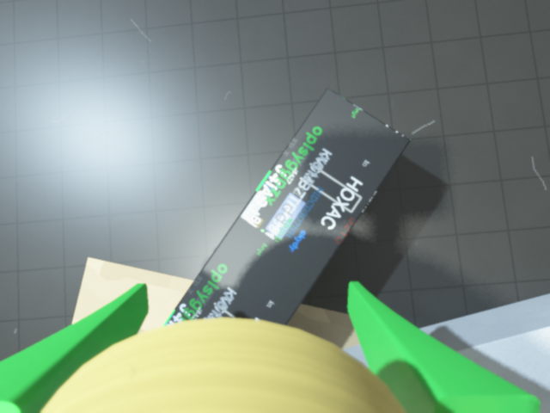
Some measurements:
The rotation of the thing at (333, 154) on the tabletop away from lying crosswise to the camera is 55 degrees.
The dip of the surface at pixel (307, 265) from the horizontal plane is 0 degrees.
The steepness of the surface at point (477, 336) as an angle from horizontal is 90 degrees.
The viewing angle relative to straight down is 6 degrees.
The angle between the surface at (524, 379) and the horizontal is 0 degrees.
